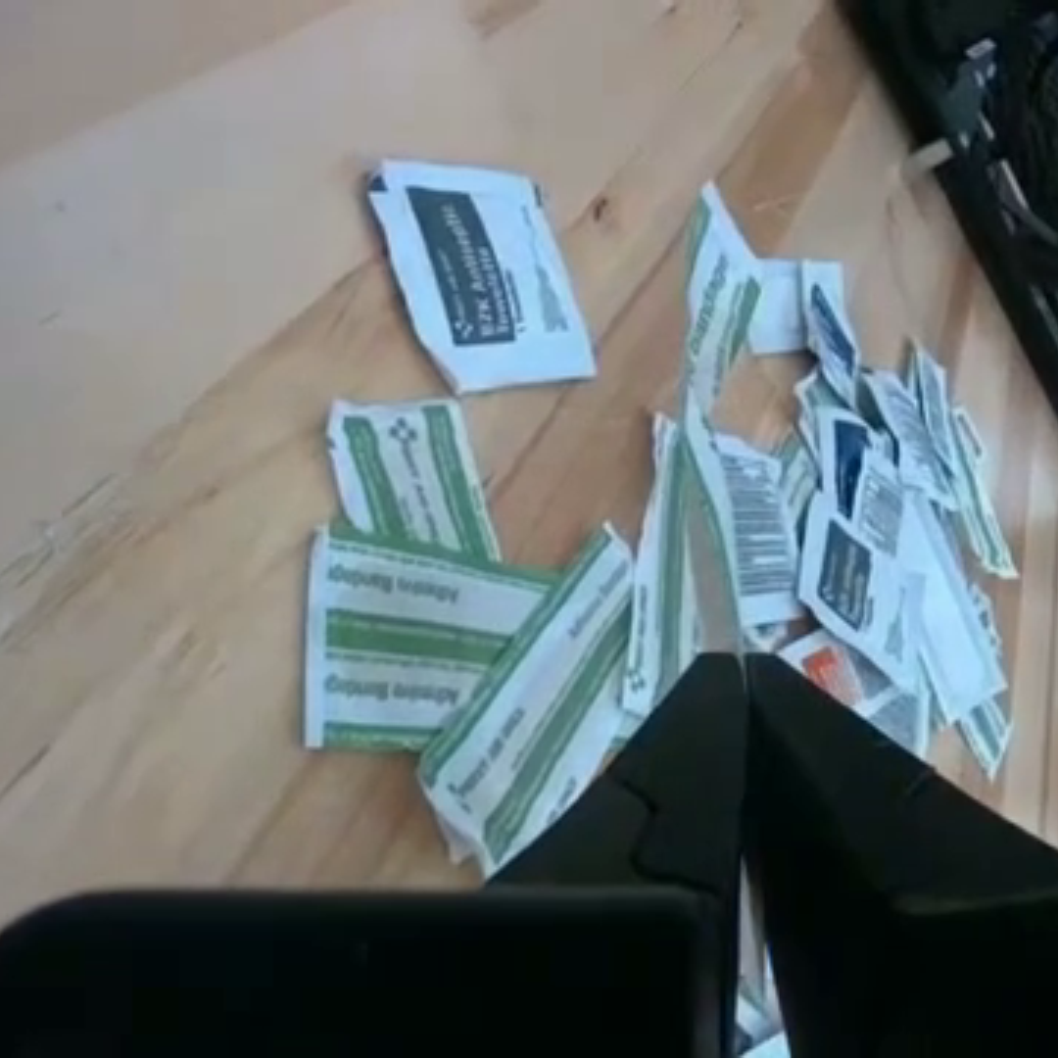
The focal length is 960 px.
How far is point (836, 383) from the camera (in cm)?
34.9
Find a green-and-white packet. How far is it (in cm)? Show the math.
Position in the image: (418, 606)
Edge pixels: (394, 747), (437, 548)
Apparent size = sqrt((437 - 394)^2 + (747 - 548)^2) = 204 px
Actual size ≈ 3.9 cm
Depth = focal length * actual size / apparent size = 960 * 3.9 / 204 = 18.4 cm
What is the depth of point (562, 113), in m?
0.267
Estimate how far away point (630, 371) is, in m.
0.260
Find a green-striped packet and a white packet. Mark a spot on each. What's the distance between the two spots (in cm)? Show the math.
Green-striped packet: pixel (409, 495), depth ≈ 19.0 cm
White packet: pixel (477, 260), depth ≈ 21.9 cm
Gap across the image ≈ 5.6 cm
Depth gap = 21.9 - 19.0 = 2.9 cm
Distance = sqrt(gap across the image^2 + depth gap^2) = sqrt(5.6^2 + 2.9^2) = 6.3 cm
